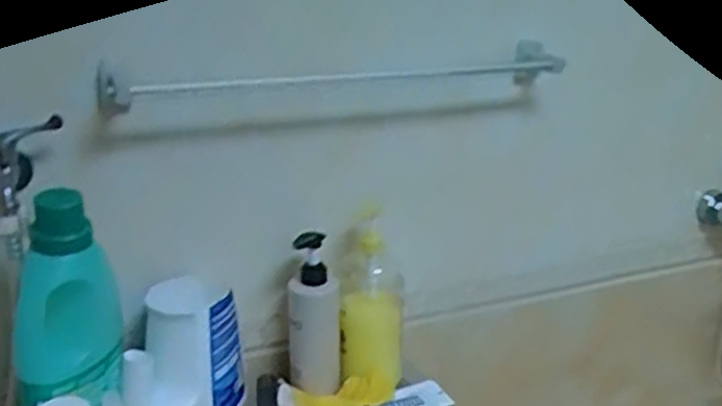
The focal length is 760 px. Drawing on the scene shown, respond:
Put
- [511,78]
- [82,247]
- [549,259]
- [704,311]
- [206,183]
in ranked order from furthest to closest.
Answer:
[704,311]
[549,259]
[511,78]
[206,183]
[82,247]

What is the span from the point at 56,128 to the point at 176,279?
0.252 m

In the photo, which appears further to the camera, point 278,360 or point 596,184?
point 596,184

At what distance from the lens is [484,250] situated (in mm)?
1220

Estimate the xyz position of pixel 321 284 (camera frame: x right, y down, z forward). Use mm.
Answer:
(-51, 108, 1003)

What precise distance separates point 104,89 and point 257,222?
31.5cm

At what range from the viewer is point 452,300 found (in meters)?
1.180

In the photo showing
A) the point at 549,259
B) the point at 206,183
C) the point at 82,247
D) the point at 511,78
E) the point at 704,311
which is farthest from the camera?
the point at 704,311

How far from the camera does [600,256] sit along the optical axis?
51.08 inches

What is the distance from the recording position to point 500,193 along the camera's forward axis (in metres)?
1.209

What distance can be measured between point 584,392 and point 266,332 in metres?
0.646

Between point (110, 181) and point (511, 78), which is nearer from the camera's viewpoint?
point (110, 181)

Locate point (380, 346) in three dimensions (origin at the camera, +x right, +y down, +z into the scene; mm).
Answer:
(27, 199, 1058)

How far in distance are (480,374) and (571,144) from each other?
16.14 inches

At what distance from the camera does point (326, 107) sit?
103.9cm

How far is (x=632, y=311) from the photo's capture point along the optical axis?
135.7cm

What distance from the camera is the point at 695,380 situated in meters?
1.480

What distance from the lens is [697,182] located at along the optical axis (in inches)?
53.01

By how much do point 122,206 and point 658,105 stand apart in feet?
2.958

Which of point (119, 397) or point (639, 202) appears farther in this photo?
point (639, 202)

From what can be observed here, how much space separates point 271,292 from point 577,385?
65.4 cm

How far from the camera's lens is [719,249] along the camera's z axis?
138.5cm

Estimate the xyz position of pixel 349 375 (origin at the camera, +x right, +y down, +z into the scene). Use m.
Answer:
(-0.017, 0.240, 1.063)
